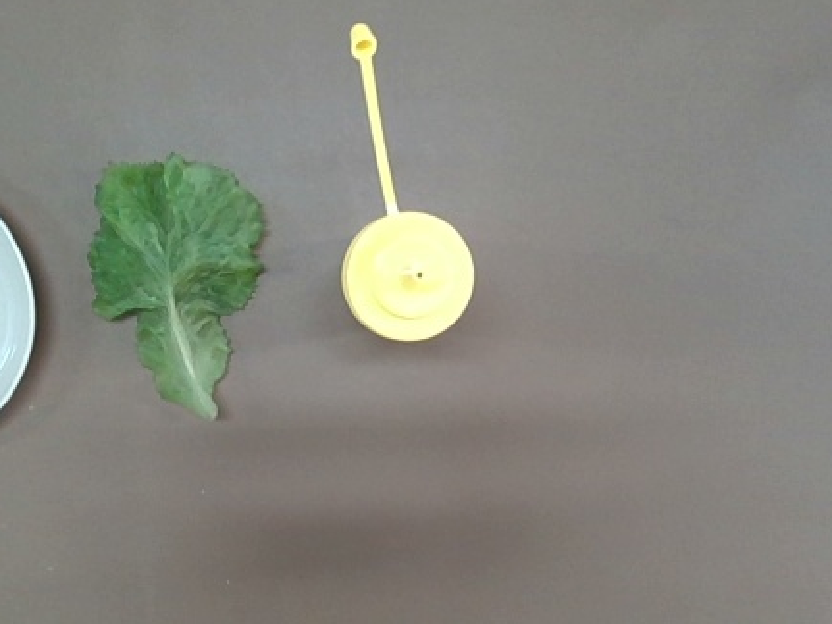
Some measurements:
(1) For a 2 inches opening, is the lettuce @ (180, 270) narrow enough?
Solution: No
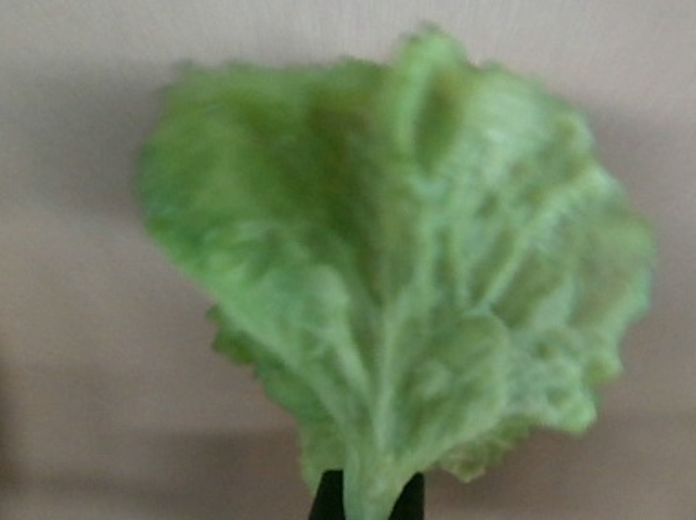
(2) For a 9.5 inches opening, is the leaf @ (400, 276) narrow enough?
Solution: Yes
